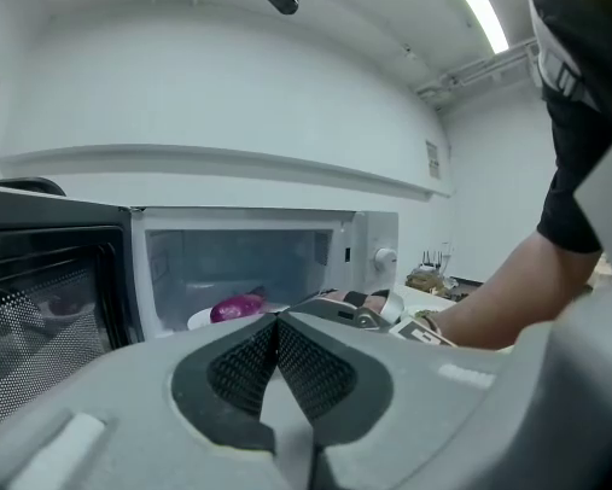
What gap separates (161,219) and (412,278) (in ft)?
8.80

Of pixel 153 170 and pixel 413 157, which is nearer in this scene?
pixel 153 170

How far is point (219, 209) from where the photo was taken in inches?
8.62

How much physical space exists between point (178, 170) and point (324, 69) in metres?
1.64

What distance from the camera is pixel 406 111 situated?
193.5cm

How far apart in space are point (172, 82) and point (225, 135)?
0.59 m

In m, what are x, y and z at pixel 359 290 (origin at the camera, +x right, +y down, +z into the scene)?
(0.092, 0.078, 0.314)

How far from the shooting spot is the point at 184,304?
0.34 meters

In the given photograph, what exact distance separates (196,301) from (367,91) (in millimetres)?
2376

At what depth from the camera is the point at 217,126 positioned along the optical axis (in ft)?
3.19

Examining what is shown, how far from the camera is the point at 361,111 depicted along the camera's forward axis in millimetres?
1551

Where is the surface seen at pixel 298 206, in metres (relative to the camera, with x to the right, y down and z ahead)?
(-0.057, -0.313, 1.478)

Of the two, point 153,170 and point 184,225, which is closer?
point 184,225

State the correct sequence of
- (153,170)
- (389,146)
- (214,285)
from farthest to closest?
(389,146) > (153,170) > (214,285)

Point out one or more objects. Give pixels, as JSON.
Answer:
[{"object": "eggplant", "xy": [237, 308]}]

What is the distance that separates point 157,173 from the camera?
931 millimetres

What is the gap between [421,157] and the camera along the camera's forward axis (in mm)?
2127

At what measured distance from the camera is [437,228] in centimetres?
259.0
